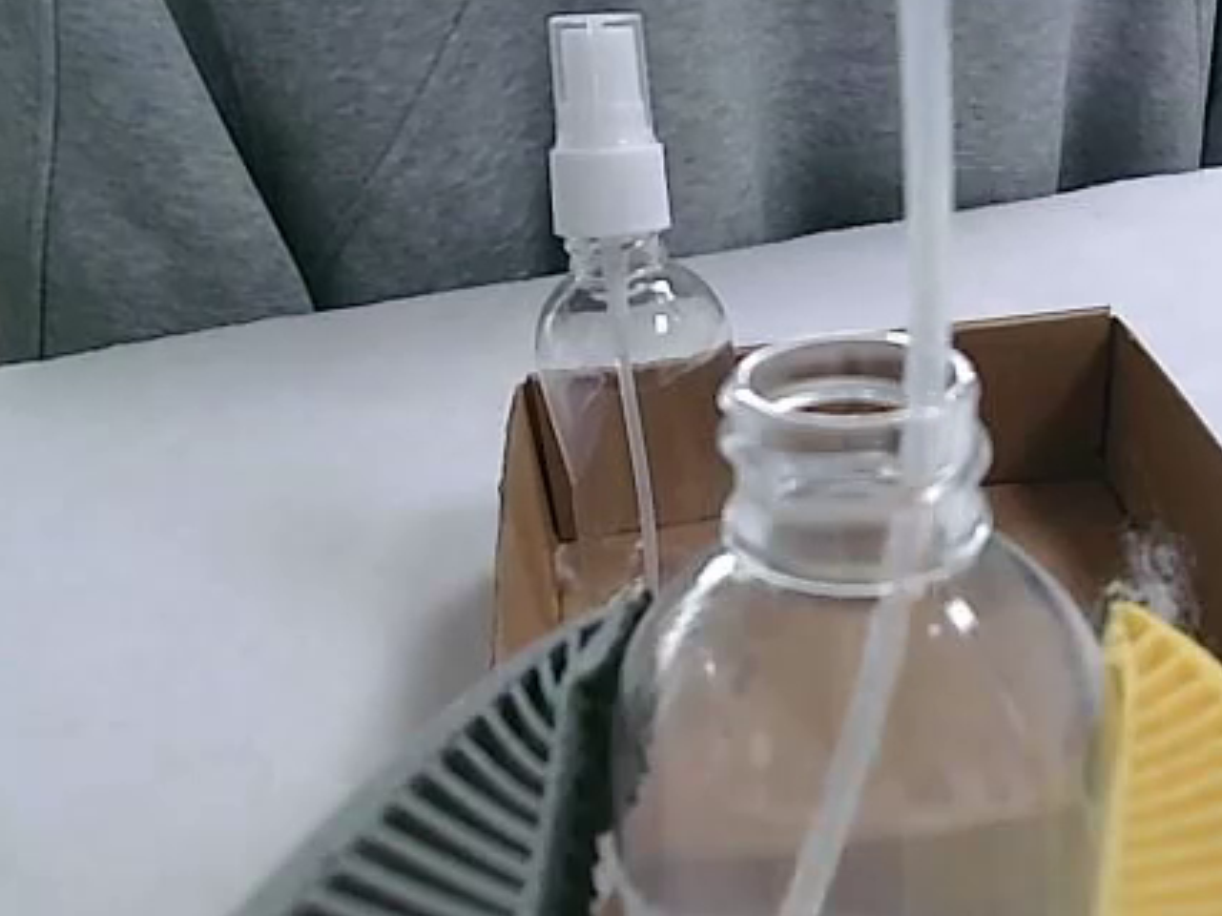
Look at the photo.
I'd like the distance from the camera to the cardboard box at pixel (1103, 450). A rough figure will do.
Roughly 38 centimetres.

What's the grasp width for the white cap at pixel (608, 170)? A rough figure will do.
About 2 centimetres across.

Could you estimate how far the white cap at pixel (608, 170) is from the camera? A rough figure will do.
Close to 26 centimetres.

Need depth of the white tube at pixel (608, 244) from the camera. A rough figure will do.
The camera is 27 centimetres from the white tube at pixel (608, 244).

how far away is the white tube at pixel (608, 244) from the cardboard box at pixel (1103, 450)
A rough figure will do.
I get 18 centimetres.

